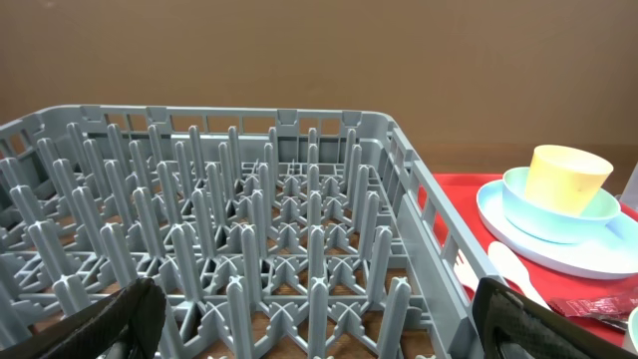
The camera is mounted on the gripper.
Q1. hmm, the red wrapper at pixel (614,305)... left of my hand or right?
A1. Right

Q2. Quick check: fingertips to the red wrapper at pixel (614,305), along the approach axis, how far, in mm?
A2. 150 mm

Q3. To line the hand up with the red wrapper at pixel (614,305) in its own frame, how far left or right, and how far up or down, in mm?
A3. Right 279 mm, down 167 mm

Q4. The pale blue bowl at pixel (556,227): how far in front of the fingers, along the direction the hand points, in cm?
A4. 23.1 cm

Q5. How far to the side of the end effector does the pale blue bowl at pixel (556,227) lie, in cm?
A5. Right 26.8 cm

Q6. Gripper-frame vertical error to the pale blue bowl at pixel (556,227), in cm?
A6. Down 13.4 cm

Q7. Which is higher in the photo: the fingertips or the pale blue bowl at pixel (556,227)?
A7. The pale blue bowl at pixel (556,227)

